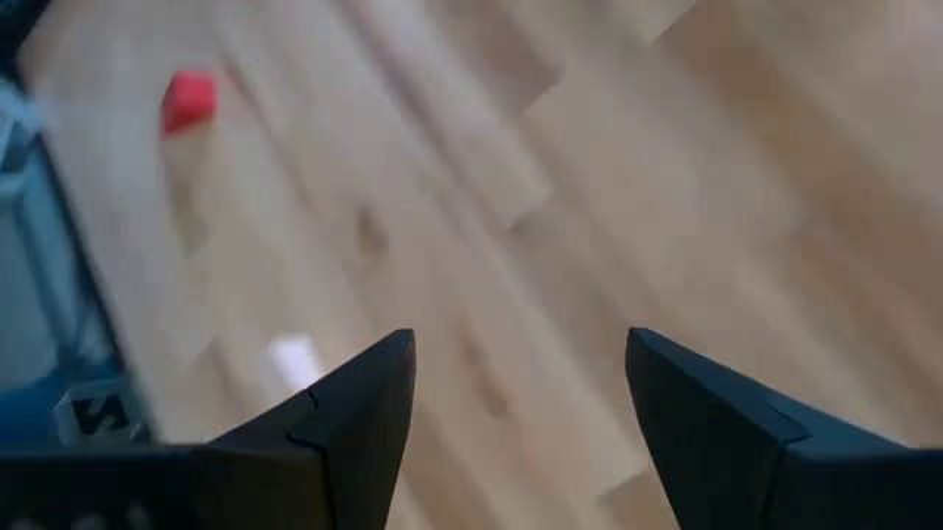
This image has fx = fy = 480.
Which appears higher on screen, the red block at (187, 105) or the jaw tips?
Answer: the red block at (187, 105)
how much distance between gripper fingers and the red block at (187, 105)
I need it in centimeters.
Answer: 37.3
